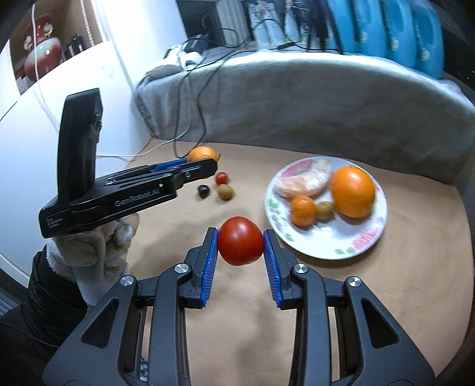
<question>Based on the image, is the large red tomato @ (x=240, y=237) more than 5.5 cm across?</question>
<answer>No</answer>
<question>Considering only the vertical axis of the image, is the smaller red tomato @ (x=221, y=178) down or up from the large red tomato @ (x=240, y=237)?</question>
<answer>up</answer>
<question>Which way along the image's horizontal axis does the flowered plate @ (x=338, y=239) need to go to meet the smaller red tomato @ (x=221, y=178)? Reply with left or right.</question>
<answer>left</answer>
